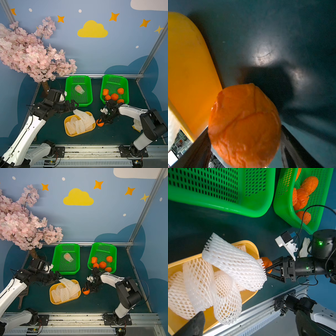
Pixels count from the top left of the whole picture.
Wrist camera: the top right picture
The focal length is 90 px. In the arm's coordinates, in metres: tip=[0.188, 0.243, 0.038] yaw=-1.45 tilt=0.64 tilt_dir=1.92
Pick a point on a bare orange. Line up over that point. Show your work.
Bare orange: pixel (243, 126)
Going straight down, the gripper lands at: (260, 109)
Gap right in the picture ≈ 0.005 m (measured in the arm's xy plane; from this camera angle, the point appears left of the landing spot)
Gap up in the picture ≈ 0.028 m (measured in the arm's xy plane; from this camera angle, the point appears below the landing spot)
Picture right, in the arm's axes = (cos(yaw), sin(yaw)) = (cos(-1.45), sin(-1.45)) = (0.121, -0.993)
Picture up, in the arm's axes = (-sin(yaw), cos(yaw)) = (0.993, 0.121)
Move = gap right × picture right + gap up × picture up = 0.005 × (0.121, -0.993) + 0.028 × (0.993, 0.121) = (0.028, -0.002) m
Goal = tip + move = (0.188, 0.243) + (0.028, -0.002) = (0.216, 0.241) m
Length of the move = √(0.028² + (-0.002)²) = 0.028 m
Lined up before the move (within 0.02 m)? 0.028 ≥ 0.02, so no
